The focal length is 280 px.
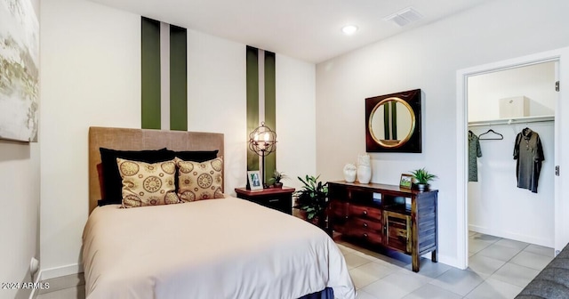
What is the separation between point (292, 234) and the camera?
5.74 feet

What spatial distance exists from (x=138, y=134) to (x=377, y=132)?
2.83m

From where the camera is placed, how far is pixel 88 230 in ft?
6.97

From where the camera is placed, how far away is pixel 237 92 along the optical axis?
3816mm

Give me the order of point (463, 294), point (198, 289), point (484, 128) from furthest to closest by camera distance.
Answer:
point (484, 128), point (463, 294), point (198, 289)

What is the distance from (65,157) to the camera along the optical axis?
8.73ft

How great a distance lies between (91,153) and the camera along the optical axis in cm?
274

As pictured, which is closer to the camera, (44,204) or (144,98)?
(44,204)

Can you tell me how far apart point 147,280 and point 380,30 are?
3.38 metres

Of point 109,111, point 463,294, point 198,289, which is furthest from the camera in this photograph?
point 109,111

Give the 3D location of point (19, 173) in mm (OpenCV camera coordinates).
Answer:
(-1655, 147, 1758)

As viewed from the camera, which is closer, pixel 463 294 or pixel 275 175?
pixel 463 294

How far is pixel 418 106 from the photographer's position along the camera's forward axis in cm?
322

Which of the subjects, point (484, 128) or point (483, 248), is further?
point (484, 128)

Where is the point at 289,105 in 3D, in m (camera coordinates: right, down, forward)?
(0.08, -0.68, 4.36)

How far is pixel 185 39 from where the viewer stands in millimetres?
3354

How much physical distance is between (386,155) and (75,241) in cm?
352

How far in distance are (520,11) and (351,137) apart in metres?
2.18

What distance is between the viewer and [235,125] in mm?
3789

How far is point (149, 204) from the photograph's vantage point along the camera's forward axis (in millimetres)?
2473

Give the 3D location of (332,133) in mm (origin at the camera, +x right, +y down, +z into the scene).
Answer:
(734, -240, 4352)

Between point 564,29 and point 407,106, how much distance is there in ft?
4.60

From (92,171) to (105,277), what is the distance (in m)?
1.94
